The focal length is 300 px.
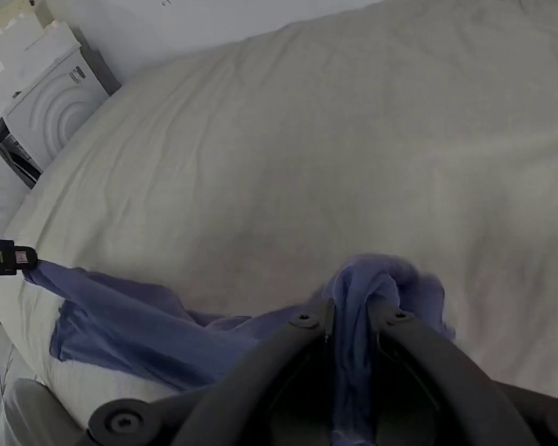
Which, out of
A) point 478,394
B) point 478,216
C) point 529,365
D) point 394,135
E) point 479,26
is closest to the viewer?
point 478,394

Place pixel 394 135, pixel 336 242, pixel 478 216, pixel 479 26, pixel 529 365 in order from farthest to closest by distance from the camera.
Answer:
pixel 479 26 > pixel 394 135 > pixel 336 242 > pixel 478 216 > pixel 529 365

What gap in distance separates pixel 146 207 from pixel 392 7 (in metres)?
0.80

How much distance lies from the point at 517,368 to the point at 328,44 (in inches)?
28.14

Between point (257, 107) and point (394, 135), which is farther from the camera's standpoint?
point (257, 107)

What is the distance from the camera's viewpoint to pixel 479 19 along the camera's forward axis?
0.44 m

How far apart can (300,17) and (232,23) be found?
0.941ft

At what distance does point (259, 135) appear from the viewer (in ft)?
1.61

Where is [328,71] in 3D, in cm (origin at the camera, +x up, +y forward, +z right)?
(29.4, 53.3, 8.7)

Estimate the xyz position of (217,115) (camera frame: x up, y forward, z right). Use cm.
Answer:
(21.7, 60.5, -13.6)

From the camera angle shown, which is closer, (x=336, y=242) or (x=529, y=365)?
(x=529, y=365)

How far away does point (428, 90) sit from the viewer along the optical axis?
375mm

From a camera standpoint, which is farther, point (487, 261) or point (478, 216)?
point (478, 216)

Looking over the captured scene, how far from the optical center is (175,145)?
0.60 metres

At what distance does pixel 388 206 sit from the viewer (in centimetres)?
30.7

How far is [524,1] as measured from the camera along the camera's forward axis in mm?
414

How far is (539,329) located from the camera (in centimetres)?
17.4

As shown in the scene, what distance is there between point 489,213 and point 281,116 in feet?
1.20

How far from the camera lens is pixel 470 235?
246 millimetres

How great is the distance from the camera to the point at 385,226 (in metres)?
0.30

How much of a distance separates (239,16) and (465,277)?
116.5 cm

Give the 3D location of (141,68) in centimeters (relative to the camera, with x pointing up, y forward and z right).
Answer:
(74.8, 137.0, -76.1)

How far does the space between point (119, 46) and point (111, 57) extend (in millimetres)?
123
